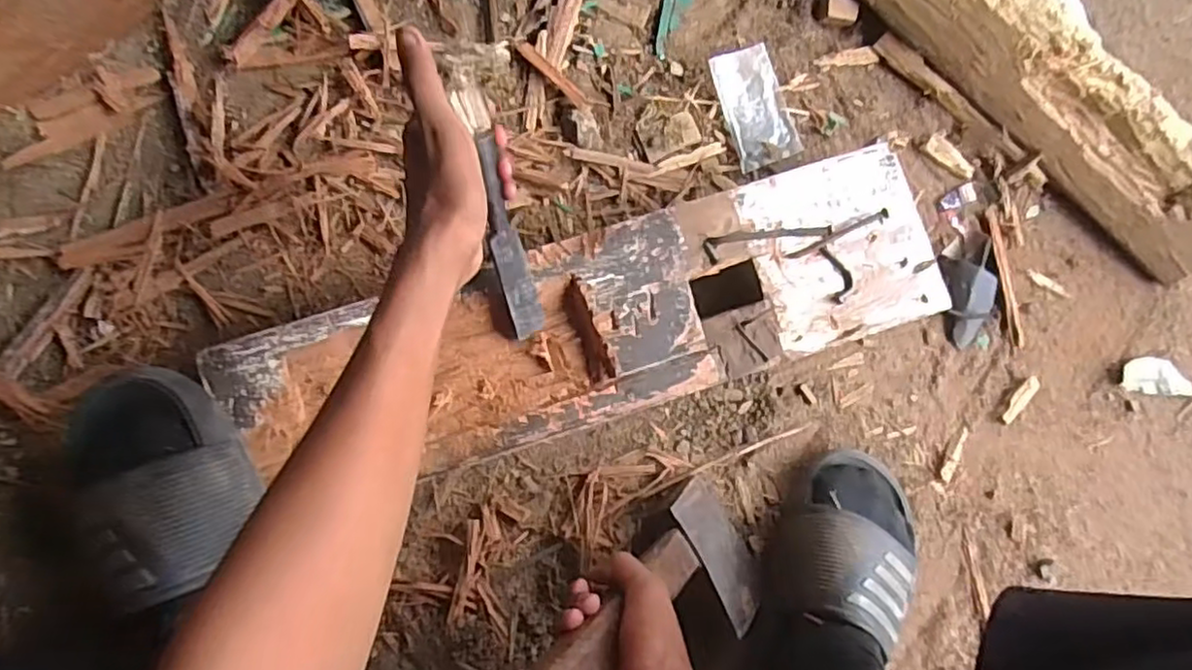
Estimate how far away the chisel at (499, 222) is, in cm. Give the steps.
Edges: (457, 74), (530, 338)
True size ≈ 18.3 cm
Size in pixels = √((530 - 457)² + (338 - 74)²) = 274 px
Focal length ≈ 680 px
Distance = focal length × true size / size in pixels = 680 × 18.3 / 274 = 45.4 cm
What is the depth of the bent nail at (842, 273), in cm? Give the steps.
Edges: (826, 246), (841, 304)
True size ≈ 4.5 cm
Size in pixels = √((841 - 826)² + (304 - 246)²) = 60 px
Distance = focal length × true size / size in pixels = 680 × 4.5 / 60 = 51.0 cm
